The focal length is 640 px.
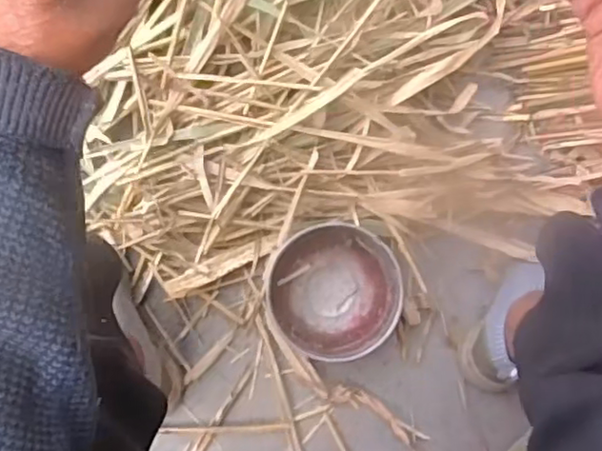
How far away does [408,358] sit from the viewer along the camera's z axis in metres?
0.822

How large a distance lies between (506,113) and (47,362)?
71.4cm

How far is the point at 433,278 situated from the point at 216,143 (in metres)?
0.336

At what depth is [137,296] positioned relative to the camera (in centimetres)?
81.1

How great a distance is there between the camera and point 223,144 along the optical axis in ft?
2.513

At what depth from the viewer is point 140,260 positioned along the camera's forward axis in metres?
0.812

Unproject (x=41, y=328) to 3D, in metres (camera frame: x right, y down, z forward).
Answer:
(-0.111, 0.044, 0.271)

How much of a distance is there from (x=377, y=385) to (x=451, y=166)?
295 mm

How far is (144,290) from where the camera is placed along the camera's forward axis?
32.01 inches

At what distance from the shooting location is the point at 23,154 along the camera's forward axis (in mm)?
264

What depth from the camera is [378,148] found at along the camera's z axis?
2.539 feet

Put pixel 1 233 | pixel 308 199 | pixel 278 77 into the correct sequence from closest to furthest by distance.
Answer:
pixel 1 233
pixel 278 77
pixel 308 199

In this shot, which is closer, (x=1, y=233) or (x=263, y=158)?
(x=1, y=233)

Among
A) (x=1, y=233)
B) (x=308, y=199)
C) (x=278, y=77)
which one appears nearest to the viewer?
(x=1, y=233)

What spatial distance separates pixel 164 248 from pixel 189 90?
0.207m

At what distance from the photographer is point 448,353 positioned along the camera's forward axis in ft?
2.711

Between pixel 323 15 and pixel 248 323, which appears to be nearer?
pixel 323 15

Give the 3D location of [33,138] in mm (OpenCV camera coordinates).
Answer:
(-112, -37, 266)

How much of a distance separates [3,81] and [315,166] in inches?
20.56

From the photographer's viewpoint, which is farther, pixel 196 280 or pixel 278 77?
pixel 196 280

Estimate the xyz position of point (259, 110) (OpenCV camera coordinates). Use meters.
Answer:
(-0.049, -0.136, 0.753)

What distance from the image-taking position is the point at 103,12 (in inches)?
11.16

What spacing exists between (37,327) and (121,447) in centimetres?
16.0
